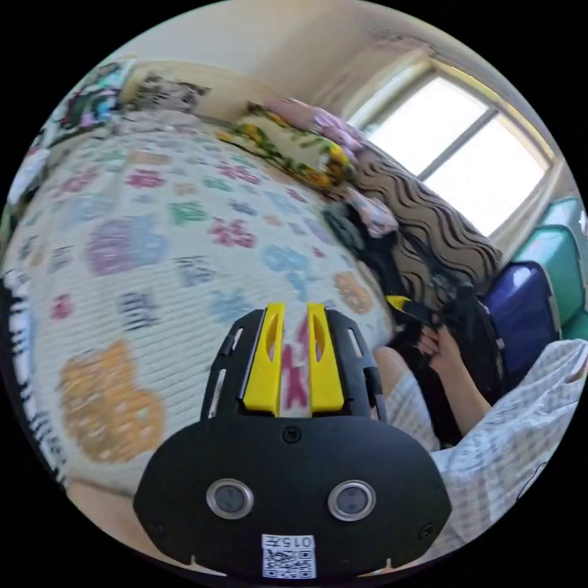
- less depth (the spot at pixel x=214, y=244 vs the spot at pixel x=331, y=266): The spot at pixel x=214, y=244.
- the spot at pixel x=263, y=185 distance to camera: 617 mm.
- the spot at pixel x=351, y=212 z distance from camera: 747 mm.
